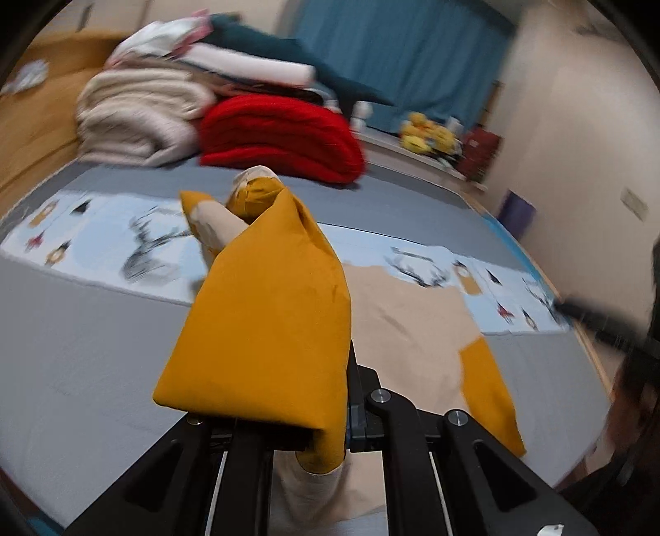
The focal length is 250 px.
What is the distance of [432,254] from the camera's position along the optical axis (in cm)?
66.5

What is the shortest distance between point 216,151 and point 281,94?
287 millimetres

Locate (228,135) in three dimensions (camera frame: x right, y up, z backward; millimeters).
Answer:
(-306, 444, -638)

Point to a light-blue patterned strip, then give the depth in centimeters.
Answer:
(124, 248), 36.9 centimeters

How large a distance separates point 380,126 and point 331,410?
2.023 metres

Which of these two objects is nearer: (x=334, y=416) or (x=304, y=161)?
(x=334, y=416)

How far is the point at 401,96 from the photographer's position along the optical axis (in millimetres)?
1485

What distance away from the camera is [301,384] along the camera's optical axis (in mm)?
65

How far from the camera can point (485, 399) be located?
0.312m

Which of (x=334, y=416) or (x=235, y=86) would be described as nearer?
(x=334, y=416)

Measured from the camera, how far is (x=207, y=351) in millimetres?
66

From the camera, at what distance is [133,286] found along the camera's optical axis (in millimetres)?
323

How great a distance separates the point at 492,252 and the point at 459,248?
217 mm

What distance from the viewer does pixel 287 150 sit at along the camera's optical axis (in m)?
0.717

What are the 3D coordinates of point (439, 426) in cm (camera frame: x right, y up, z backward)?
(3.6, -4.7, -6.5)

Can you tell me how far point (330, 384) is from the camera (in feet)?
0.230

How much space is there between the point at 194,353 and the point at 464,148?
1739 mm

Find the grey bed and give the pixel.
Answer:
(83,330)
